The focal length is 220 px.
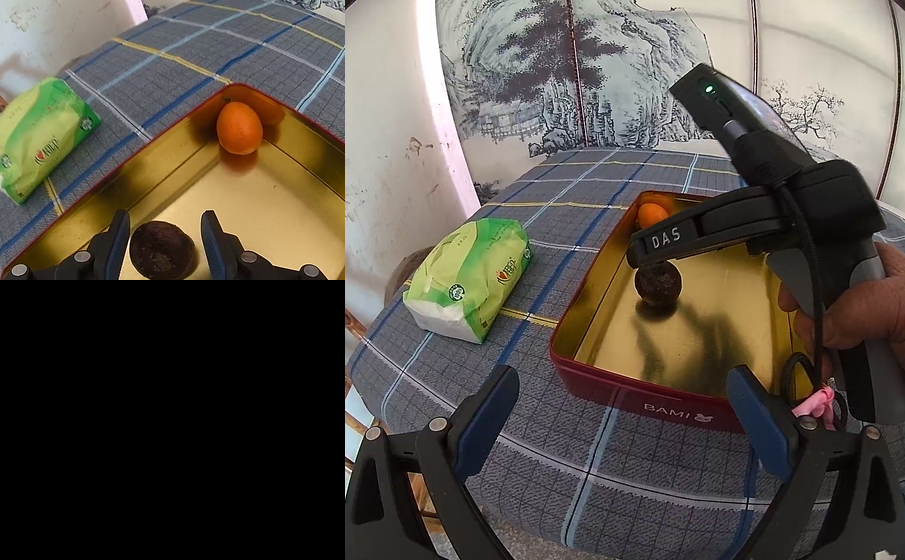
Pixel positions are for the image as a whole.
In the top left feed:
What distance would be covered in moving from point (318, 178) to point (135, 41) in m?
0.347

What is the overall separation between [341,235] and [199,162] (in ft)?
0.430

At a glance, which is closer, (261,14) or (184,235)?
(184,235)

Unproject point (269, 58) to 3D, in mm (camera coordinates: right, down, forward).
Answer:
(127, -109, 250)

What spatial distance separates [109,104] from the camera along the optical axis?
252 mm

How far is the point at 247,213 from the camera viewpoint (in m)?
0.142

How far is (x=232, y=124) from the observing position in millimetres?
154

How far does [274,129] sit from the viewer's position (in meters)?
0.156

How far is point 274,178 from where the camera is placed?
0.153 m

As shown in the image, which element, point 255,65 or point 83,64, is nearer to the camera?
point 255,65

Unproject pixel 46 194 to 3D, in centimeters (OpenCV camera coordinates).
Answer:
(-12.9, 5.4, 19.0)

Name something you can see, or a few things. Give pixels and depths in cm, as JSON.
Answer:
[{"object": "dark fruit", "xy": [162, 251], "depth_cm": 11.1}, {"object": "tabletop", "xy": [233, 43], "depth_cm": 28.6}]

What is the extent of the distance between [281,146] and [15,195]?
0.257 metres

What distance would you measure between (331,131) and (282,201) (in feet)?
0.303

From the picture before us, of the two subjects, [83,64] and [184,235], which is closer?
[184,235]

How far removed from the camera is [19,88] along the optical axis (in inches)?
28.13

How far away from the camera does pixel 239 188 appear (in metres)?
0.155

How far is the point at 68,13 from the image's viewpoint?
0.703 m
